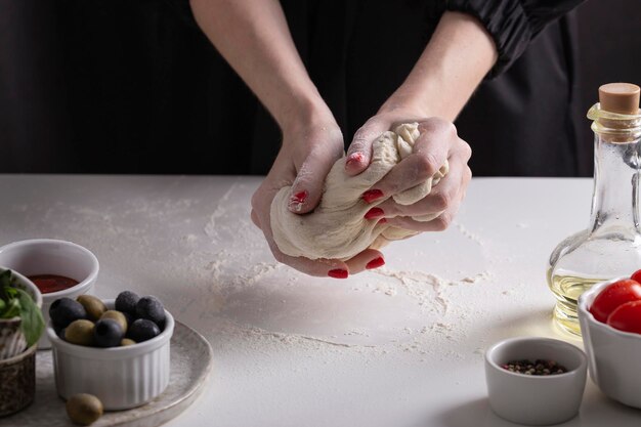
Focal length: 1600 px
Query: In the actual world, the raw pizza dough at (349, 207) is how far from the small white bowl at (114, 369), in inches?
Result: 10 in
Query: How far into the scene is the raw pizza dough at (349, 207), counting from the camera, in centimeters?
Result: 136 cm
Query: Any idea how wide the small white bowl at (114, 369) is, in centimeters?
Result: 9 cm
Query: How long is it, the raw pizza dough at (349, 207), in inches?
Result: 6 in
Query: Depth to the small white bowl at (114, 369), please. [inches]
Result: 49 in
